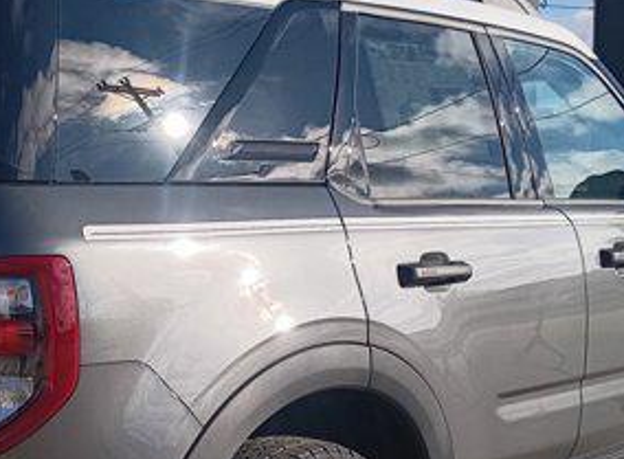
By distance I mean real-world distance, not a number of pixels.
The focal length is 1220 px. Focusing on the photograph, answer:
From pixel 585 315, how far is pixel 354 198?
1046 mm

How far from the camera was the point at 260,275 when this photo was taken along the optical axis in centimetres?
271

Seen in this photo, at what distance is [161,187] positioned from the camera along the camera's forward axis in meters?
2.64

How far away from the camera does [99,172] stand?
256 centimetres

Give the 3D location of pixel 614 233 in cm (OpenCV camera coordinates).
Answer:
(95, 2, 402)

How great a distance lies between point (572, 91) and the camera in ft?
13.9

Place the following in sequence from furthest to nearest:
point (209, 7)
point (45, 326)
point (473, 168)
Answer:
1. point (473, 168)
2. point (209, 7)
3. point (45, 326)

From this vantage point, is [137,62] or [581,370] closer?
[137,62]

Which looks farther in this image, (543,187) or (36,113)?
(543,187)

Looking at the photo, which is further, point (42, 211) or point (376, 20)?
point (376, 20)

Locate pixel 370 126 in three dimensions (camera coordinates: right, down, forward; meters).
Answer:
(0.15, -0.27, 3.27)

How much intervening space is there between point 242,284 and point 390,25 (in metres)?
1.09

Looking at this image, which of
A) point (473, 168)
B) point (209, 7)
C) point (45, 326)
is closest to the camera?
point (45, 326)

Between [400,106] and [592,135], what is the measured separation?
3.65 ft

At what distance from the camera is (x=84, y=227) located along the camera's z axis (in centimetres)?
241

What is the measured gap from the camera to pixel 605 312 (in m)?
3.89

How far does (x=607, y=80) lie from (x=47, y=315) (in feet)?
8.99

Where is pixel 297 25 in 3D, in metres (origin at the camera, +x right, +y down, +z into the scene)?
(-0.04, -0.51, 3.11)

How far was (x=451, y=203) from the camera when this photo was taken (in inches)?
135

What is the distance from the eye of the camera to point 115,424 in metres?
2.38

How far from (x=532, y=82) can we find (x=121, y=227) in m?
1.93

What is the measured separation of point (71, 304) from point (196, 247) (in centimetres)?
36

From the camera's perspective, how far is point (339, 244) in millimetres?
2959
